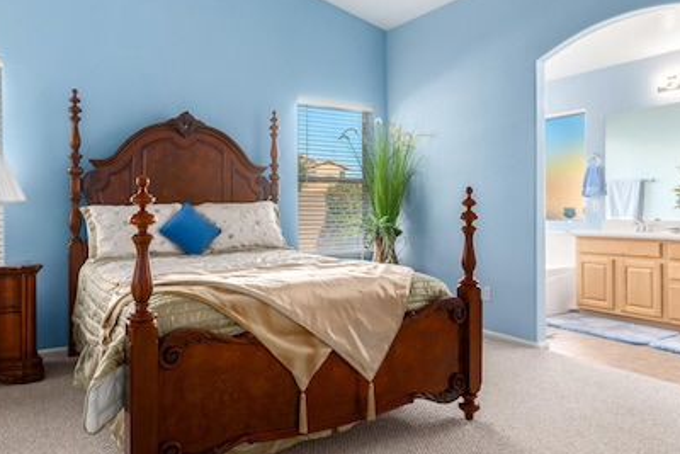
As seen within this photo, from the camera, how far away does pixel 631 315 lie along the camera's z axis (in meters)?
5.14

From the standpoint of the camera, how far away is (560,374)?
3529 mm

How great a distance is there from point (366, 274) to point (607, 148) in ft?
14.2

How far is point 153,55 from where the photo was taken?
4.08 m

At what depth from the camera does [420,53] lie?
5.05 m

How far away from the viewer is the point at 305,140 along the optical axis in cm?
495

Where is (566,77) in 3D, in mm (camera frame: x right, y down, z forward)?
(2586, -1724, 6123)

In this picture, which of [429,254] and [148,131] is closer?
[148,131]

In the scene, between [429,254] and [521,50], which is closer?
[521,50]

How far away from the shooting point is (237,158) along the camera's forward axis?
440 centimetres

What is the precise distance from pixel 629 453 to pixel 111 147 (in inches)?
149

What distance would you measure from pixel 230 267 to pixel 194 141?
1707 millimetres

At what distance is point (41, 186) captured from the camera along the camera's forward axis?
3652 millimetres

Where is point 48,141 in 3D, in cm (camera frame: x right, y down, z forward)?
(-213, -62, 366)

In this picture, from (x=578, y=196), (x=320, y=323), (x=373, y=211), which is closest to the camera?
(x=320, y=323)

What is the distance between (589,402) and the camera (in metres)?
3.05

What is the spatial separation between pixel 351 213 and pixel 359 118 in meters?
1.00

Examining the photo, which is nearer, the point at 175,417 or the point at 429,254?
the point at 175,417

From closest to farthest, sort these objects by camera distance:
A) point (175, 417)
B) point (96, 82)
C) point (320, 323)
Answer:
point (175, 417), point (320, 323), point (96, 82)

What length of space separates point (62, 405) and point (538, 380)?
9.37ft

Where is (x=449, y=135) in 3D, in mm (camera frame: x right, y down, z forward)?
(984, -840, 4790)

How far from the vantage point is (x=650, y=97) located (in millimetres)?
5436

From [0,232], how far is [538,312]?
405cm
